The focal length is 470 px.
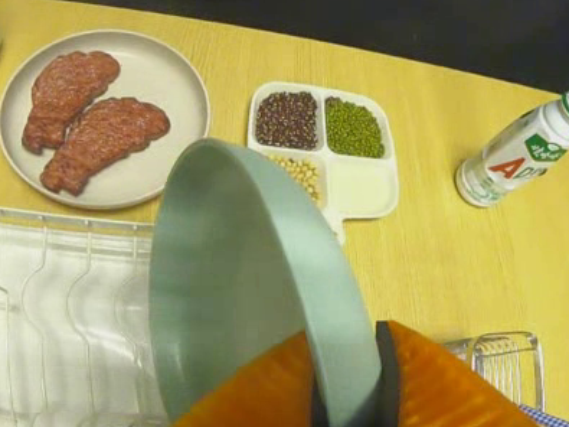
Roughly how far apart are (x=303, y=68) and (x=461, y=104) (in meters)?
0.22

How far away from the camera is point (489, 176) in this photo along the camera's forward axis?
46.0 centimetres

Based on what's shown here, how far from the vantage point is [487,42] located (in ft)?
2.23

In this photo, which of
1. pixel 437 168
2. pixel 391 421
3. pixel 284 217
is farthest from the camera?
pixel 437 168

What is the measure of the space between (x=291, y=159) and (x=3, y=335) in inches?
12.79

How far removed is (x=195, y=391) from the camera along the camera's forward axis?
0.25 meters

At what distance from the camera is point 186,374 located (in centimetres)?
25.9

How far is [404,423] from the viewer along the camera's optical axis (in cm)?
9.1

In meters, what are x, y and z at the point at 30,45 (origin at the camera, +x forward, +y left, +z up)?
(0.445, 0.295, 0.197)

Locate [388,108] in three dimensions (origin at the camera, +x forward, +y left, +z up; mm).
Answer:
(541, -123, 142)

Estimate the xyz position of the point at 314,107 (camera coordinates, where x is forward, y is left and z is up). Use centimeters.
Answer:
(49.3, -3.1, 12.9)

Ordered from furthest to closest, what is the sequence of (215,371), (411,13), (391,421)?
(411,13) > (215,371) > (391,421)

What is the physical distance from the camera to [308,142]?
1.543ft

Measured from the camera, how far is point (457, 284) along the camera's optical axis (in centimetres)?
46.1

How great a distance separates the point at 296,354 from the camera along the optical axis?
126 mm

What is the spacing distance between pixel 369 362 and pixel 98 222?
0.977 ft

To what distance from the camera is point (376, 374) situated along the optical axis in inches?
4.32

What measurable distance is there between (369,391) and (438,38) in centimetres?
71.0

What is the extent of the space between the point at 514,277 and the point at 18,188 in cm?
51.8

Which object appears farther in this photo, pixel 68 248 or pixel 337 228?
pixel 337 228

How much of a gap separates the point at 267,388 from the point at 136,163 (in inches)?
13.82

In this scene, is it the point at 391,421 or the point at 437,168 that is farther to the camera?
the point at 437,168

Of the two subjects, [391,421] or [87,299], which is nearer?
[391,421]
